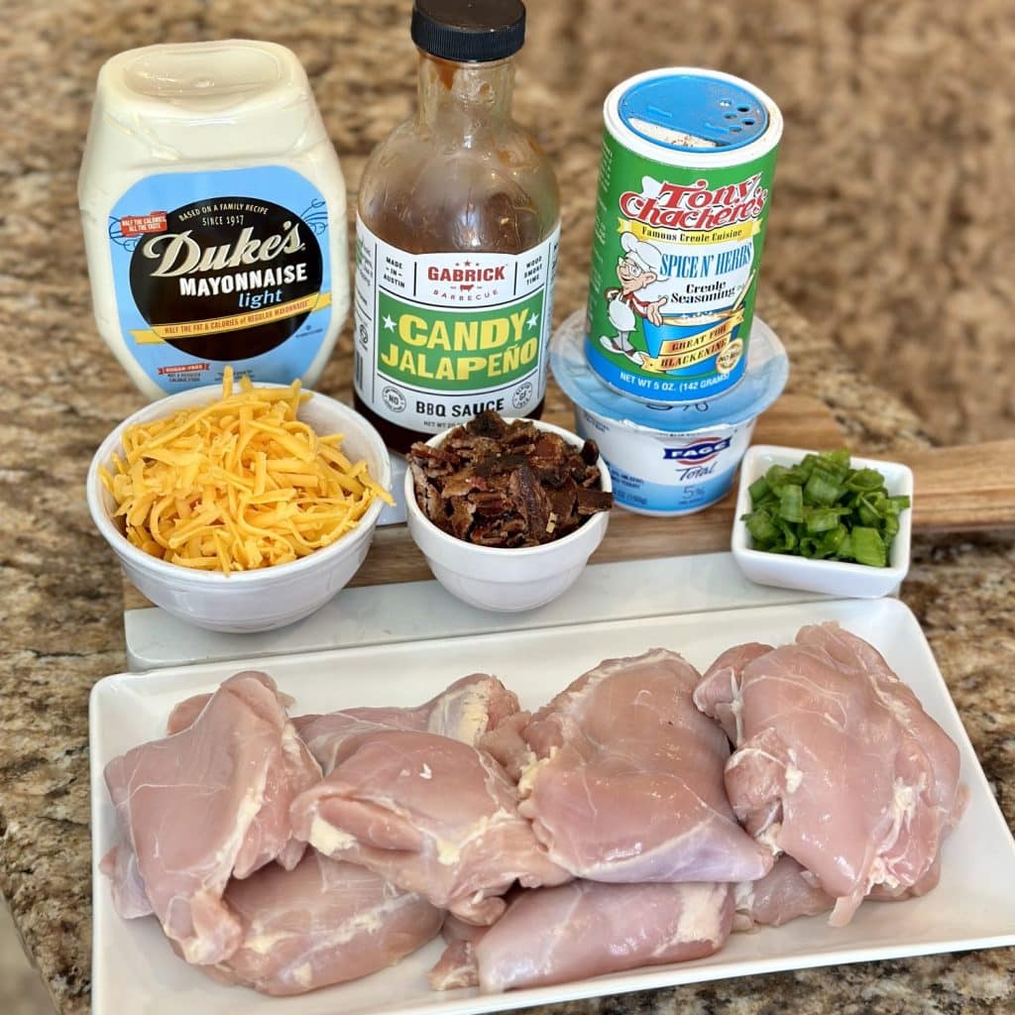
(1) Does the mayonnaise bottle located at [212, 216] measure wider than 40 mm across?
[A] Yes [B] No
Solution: [A] Yes
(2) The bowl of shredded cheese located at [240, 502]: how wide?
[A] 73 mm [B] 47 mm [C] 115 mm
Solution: [C] 115 mm
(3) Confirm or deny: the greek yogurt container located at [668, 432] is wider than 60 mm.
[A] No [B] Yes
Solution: [B] Yes
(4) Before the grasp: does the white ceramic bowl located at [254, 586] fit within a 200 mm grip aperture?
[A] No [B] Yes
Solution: [B] Yes
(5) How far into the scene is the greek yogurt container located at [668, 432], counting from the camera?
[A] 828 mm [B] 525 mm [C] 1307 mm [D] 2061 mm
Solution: [A] 828 mm
